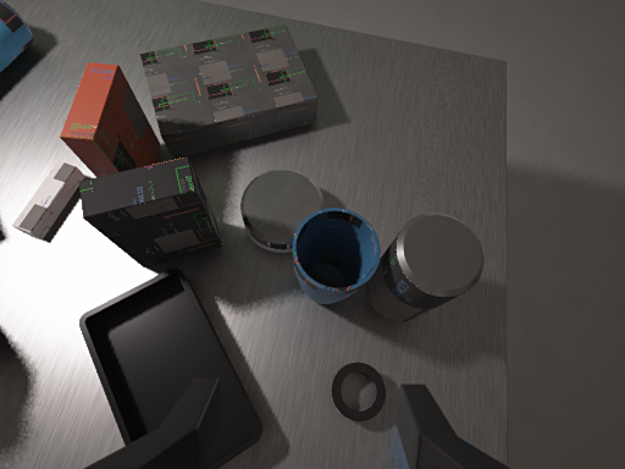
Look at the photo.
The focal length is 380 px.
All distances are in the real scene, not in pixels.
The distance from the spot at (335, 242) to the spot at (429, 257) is 101 mm.
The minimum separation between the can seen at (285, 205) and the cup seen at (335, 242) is 15 mm.
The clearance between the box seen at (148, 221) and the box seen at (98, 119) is 39 mm.
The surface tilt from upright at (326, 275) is 90 degrees.
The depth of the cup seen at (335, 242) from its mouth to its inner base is 103 mm.
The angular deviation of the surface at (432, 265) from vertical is 90 degrees.
